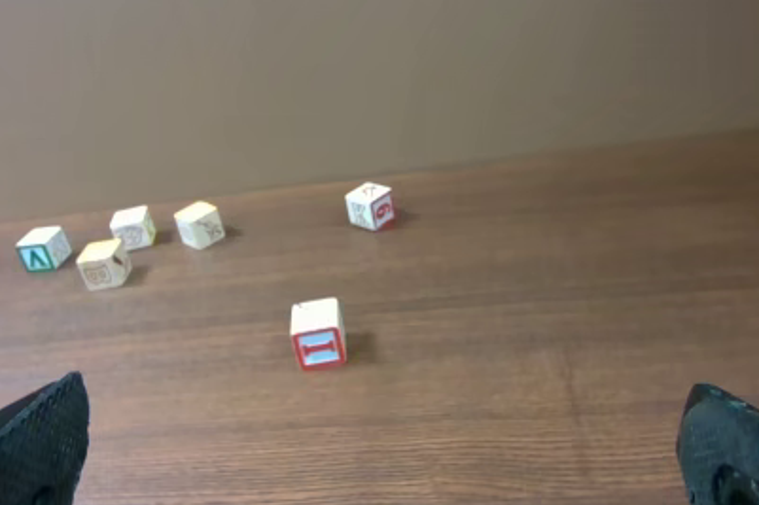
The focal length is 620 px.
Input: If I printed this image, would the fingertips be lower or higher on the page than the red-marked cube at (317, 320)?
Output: lower
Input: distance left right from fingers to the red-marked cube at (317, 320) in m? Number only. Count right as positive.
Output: -0.044
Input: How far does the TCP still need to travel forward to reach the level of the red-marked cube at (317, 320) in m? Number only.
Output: 0.243
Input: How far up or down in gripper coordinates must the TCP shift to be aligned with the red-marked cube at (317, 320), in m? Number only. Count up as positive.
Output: -0.164
